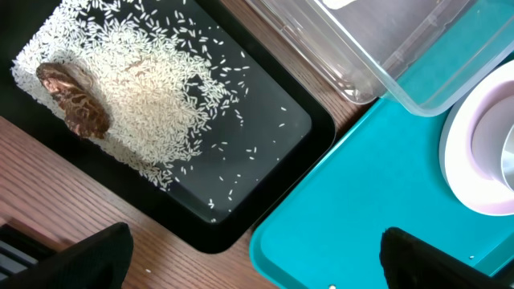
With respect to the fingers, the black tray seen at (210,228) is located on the left.
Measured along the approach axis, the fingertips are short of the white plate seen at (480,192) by 19.1 centimeters.
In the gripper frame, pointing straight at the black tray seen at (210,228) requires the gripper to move down.
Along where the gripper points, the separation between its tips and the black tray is 15.2 centimeters.
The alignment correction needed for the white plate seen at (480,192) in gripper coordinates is 27.6 centimeters to the right and 12.1 centimeters down.
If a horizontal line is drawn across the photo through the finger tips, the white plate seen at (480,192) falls above it.
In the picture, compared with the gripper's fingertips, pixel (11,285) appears lower.
